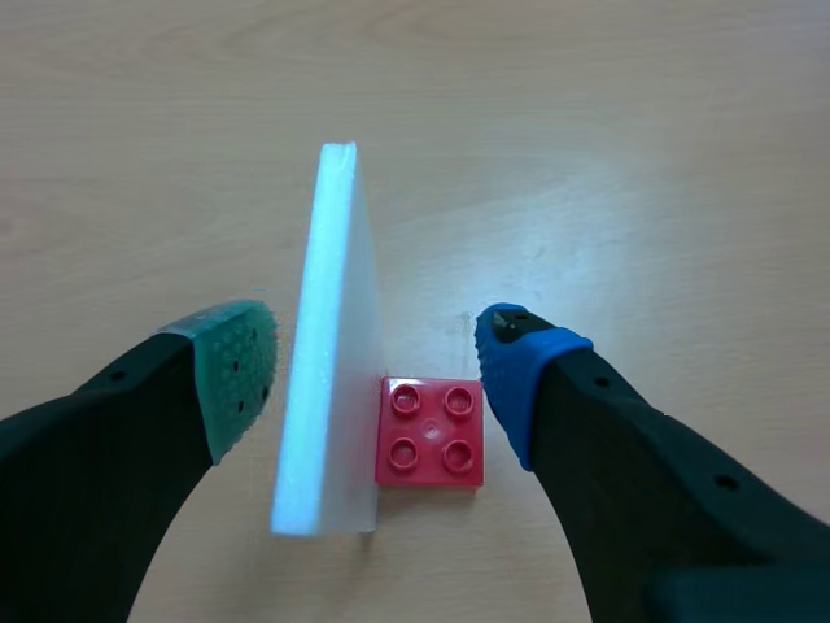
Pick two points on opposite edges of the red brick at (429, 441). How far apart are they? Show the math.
Actual size ≈ 3.4 cm
Opposite edges: (429, 487), (431, 380)
Size in pixels = √((431 - 429)² + (487 - 380)²) = 107 px
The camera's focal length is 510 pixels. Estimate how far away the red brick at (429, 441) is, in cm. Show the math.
Distance from the camera = focal length · actual size / size in pixels = 510 · 3.4 / 107 = 16.2 cm
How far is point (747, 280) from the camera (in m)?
0.204
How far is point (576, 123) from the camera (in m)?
0.240
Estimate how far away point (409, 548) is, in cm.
16.6
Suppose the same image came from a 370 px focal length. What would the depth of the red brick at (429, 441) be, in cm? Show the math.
Distance from the camera = focal length · actual size / size in pixels = 370 · 3.4 / 107 = 11.8 cm
